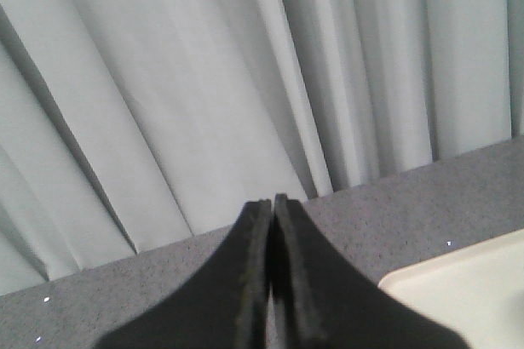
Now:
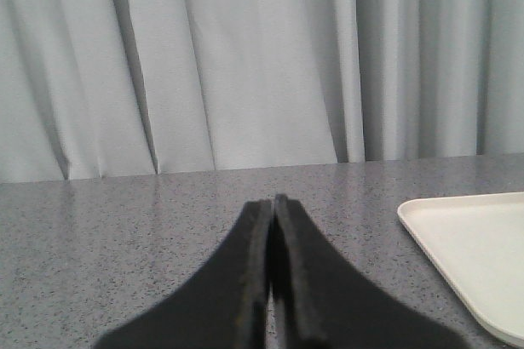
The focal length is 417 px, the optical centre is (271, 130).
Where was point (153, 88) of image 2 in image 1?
[110, 182]
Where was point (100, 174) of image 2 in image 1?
[80, 268]
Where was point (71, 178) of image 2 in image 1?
[52, 278]
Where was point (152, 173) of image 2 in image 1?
[131, 254]
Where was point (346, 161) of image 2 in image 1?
[316, 196]
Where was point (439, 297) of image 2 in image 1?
out of view
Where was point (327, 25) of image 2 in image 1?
[271, 75]
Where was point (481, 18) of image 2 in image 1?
[420, 34]
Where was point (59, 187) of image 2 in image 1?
[43, 297]
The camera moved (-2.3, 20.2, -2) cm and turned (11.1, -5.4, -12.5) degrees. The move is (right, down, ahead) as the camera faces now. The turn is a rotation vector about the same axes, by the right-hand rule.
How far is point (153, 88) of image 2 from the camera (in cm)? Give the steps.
Same point in image 1: (110, 182)
Lens distortion: small
With the camera's turn undone = (110, 182) rotated by (-11.1, 5.4, 12.5) degrees = (133, 231)
Shift in y = 231 − 88 = 143 px
Pixels from centre = 231 − 130 = 101 px
Depth = (focal length × move down − pixels from centre × move ahead) ÷ shift = (417 × 20.2 − 101 × (-2)) ÷ 143 = (8423.4 − (-202)) ÷ 143 = 8625.4 ÷ 143 = 60.3 cm
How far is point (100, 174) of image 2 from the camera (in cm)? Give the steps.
Same point in image 1: (80, 268)
Lens distortion: small
With the camera's turn undone = (80, 268) rotated by (-11.1, 5.4, 12.5) degrees = (79, 312)
Shift in y = 312 − 174 = 138 px
Pixels from centre = 312 − 130 = 182 px
Depth = (focal length × move down − pixels from centre × move ahead) ÷ shift = (417 × 20.2 − 182 × (-2)) ÷ 138 = (8423.4 − (-364)) ÷ 138 = 8787.4 ÷ 138 = 63.7 cm
